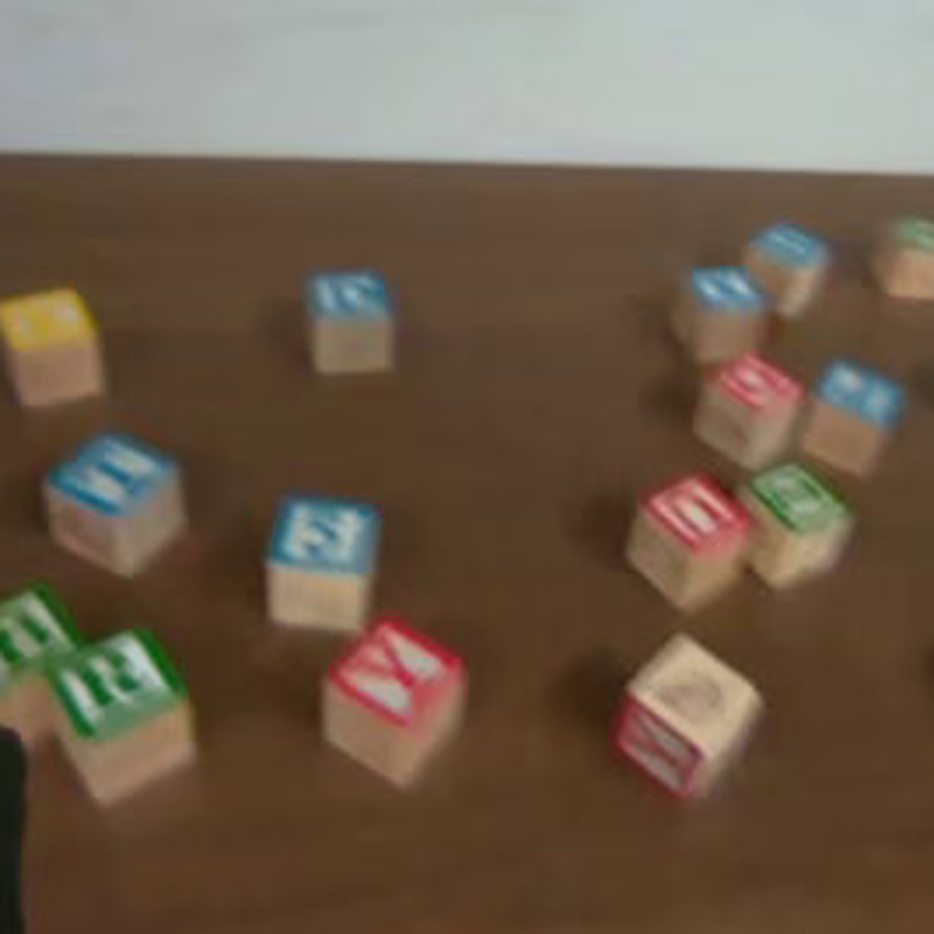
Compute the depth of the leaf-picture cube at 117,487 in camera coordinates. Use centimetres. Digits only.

37.7

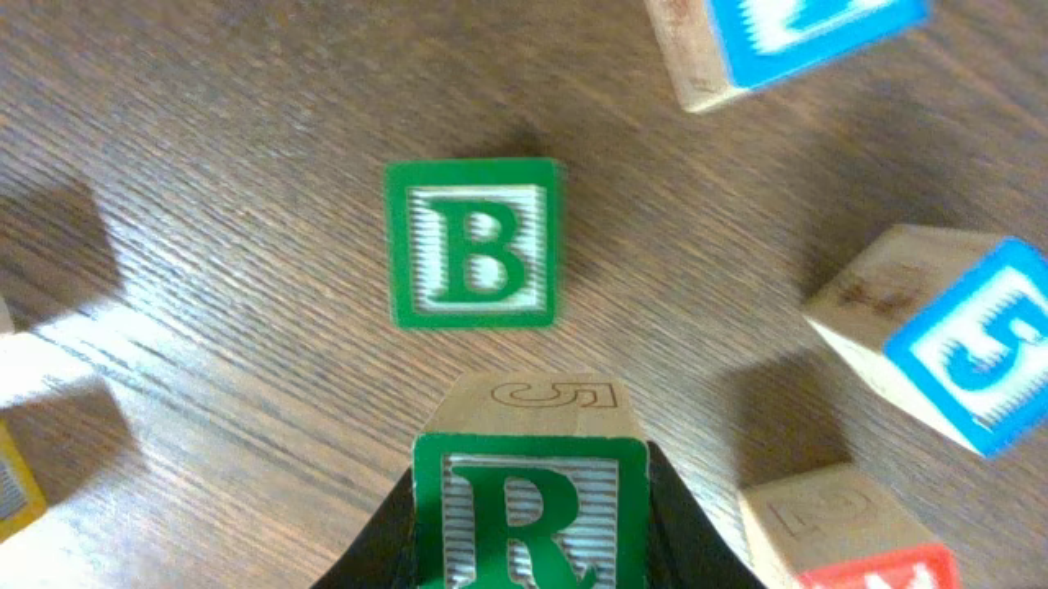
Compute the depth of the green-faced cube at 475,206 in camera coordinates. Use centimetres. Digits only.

9.3

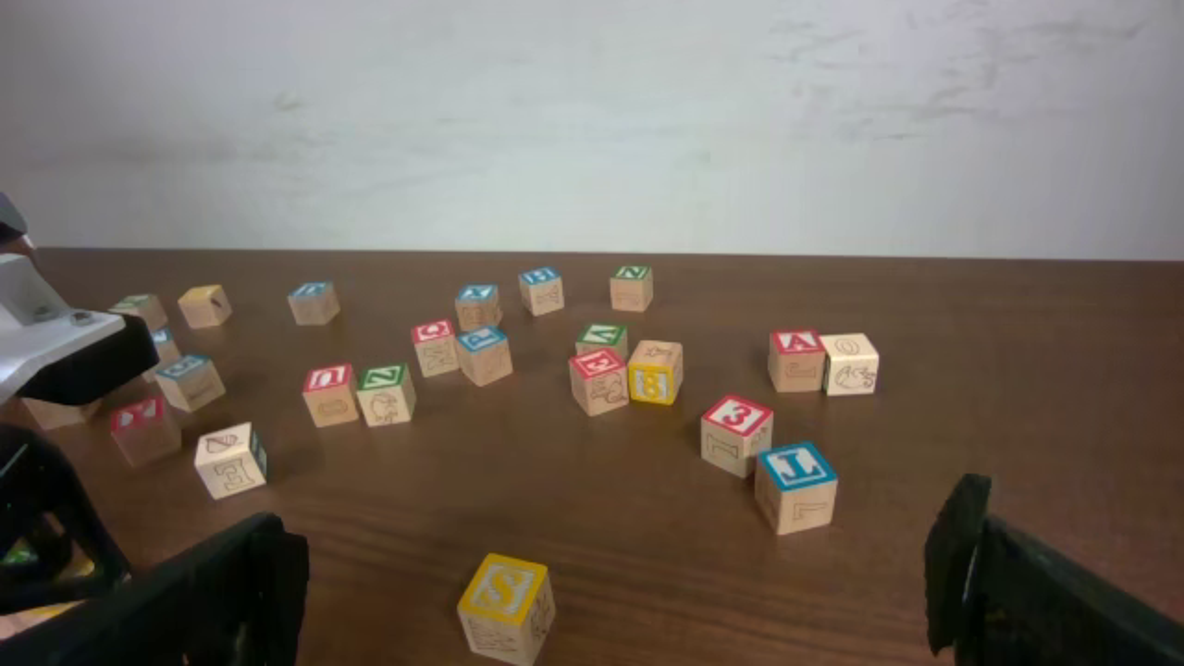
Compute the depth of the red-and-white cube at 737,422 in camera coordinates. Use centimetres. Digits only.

33.6

